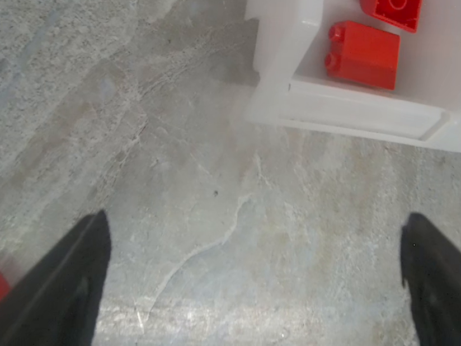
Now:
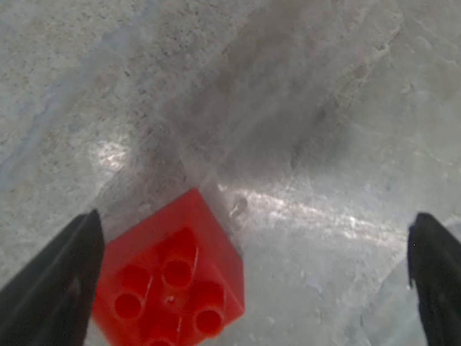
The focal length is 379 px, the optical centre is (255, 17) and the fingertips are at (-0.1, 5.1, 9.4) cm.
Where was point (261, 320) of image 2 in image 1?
out of view
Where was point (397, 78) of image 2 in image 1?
[146, 156]
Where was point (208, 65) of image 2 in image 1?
[4, 169]
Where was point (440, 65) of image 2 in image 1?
[175, 143]
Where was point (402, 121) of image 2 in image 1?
[153, 186]
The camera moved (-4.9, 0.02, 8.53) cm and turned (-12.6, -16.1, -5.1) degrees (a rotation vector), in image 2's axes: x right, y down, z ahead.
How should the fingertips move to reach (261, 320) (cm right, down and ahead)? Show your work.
Match in image 1: out of view, so can't triangulate
Estimated depth: about 13.2 cm
Right of the camera: about 0.2 cm
Down from the camera: about 9.9 cm
Offset = (right, down, depth) - fingertips = (0.2, 9.9, 13.2) - (-0.1, 5.1, 9.4) = (0.3, 4.8, 3.8) cm
Between the fingers? no
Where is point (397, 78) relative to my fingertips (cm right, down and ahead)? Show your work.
Match in image 1: (146, 156)
Lens distortion: small
Corrected for the turn = (146, 156) rotated by (12.6, 16.1, 5.1) degrees = (251, 59)
Shift in x = 251 - 397 = -146 px
Pixels from centre = 251 - 255 = -4 px
Depth = (focal length * move right - pixels from centre * move ahead) / shift = (379 * (-4.9) - (-4) * 8.53) / (-146) = (-1857.1 - (-34.12)) / (-146) = -1822.98 / (-146) = 12.5 cm
Right of the camera = (x - centre x) * depth / focal length = (397 - 255) * 12.5 / 379 = 4.7 cm
Down from the camera = (y - centre y) * depth / focal length = (78 - 17) * 12.5 / 379 = 2.0 cm
Offset = (right, down, depth) - fingertips = (4.7, 2.0, 12.5) - (-0.1, 5.1, 9.4) = (4.8, -3.1, 3.1) cm
Between the fingers? no
